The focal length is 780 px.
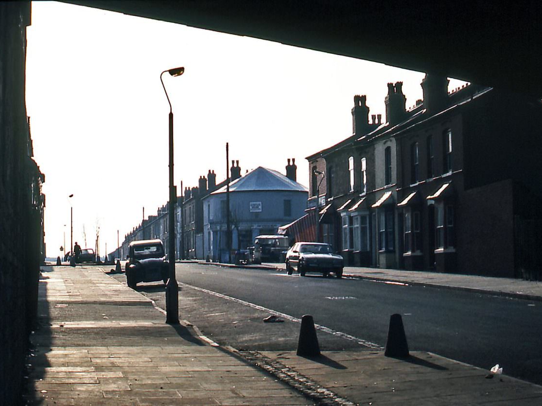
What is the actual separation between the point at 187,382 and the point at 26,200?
15.9 ft

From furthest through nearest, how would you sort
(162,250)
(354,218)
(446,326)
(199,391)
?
(354,218) > (162,250) > (446,326) > (199,391)

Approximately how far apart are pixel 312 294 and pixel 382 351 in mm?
12963

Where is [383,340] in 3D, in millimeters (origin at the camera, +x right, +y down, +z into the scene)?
(2005, 2454, 13885)

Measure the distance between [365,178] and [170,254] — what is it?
1311 inches

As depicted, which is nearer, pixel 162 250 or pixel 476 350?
pixel 476 350

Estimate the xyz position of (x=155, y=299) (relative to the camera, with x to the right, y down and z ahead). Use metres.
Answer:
(-3.75, 3.13, 25.23)

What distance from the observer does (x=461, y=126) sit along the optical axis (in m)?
36.8

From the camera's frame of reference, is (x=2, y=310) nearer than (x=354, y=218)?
Yes

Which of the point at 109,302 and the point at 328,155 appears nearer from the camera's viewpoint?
the point at 109,302

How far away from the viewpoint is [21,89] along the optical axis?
9.24 metres

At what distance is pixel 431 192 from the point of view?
133 feet

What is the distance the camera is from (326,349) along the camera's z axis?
41.9 ft

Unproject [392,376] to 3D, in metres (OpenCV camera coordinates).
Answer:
(1.54, 2.21, 9.88)

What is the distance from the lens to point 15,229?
7.77 m

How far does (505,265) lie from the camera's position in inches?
1303

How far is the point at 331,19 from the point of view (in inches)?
338

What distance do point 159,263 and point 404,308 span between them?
1376 centimetres

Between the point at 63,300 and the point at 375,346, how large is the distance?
12886 mm

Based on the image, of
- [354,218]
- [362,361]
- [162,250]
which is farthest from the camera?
[354,218]

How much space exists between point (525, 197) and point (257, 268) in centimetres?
2308

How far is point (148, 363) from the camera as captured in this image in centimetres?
1084

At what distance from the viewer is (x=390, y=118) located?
48942 mm
